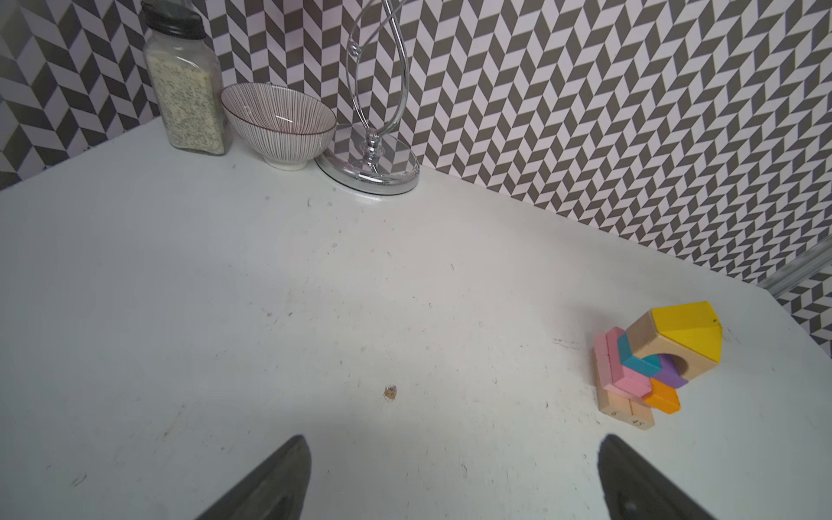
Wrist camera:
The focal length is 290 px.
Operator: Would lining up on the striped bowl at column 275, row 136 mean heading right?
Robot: no
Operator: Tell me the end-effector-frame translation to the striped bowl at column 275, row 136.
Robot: It's 177 millimetres left, 79 millimetres up and 279 millimetres forward in the gripper's frame.
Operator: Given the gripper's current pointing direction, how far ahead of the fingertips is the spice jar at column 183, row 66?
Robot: I'd say 269 millimetres.
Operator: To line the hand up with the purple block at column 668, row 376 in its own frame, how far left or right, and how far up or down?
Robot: In the end effector's frame, pointing the fingers straight at the purple block at column 668, row 376 calls for a shift of 204 millimetres right and 103 millimetres down.
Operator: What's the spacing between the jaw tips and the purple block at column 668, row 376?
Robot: Something like 267 millimetres.
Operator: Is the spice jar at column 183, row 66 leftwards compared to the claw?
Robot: yes
